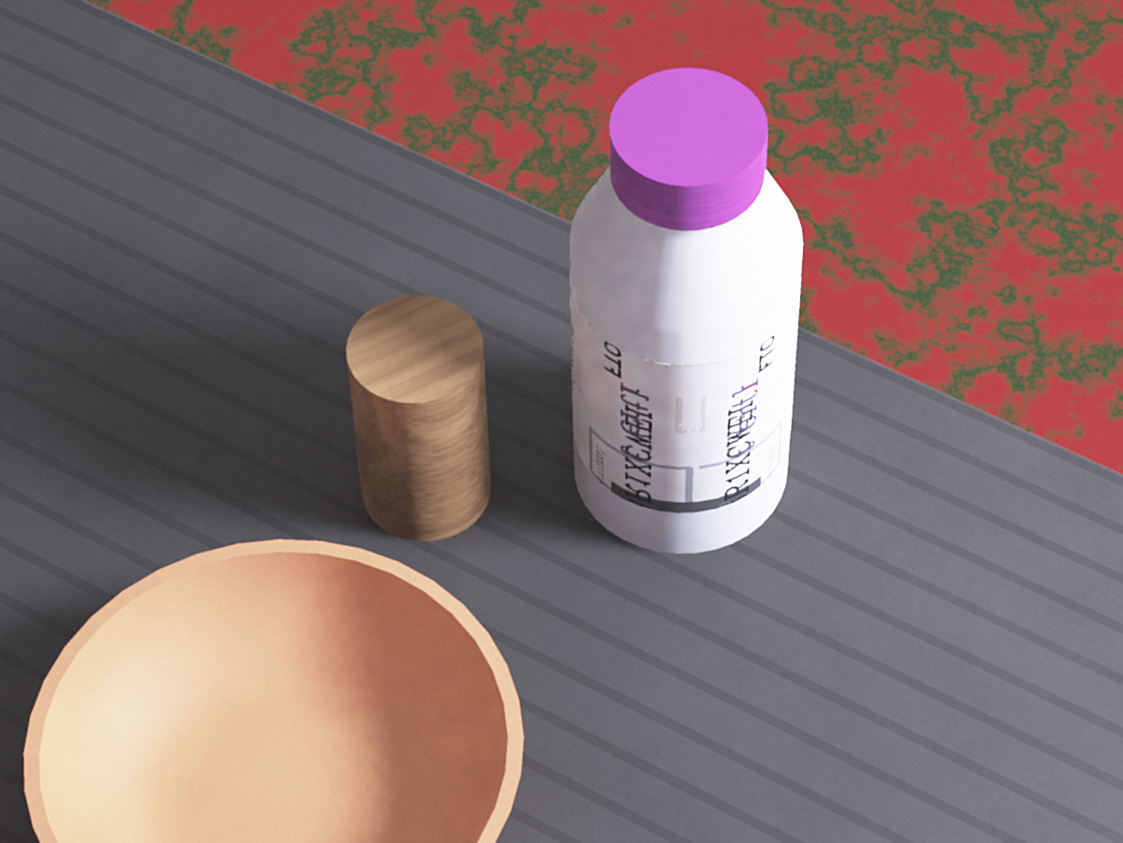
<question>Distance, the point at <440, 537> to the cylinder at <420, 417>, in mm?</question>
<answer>43 mm</answer>
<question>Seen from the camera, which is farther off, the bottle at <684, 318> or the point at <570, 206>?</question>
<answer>the point at <570, 206></answer>
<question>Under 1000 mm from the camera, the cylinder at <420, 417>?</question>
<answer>yes</answer>
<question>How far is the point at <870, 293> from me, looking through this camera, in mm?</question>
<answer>1833 mm</answer>
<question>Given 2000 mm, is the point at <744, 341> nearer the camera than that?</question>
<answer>yes</answer>
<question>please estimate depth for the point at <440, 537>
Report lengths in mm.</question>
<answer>704 mm</answer>
